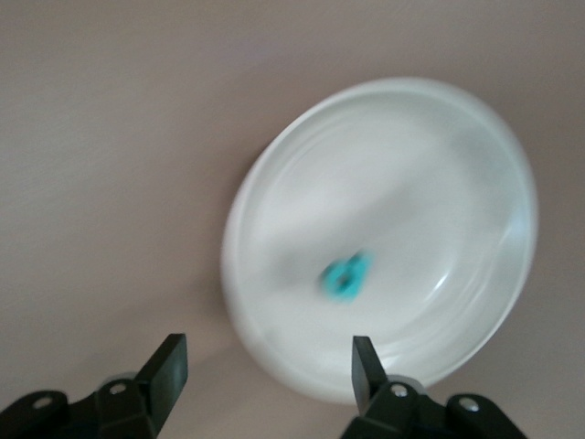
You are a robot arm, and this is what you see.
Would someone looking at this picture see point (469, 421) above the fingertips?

No.

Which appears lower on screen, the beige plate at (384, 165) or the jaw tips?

The jaw tips.

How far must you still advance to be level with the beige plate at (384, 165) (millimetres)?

69 millimetres.

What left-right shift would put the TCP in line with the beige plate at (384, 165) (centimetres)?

Right 7 centimetres.

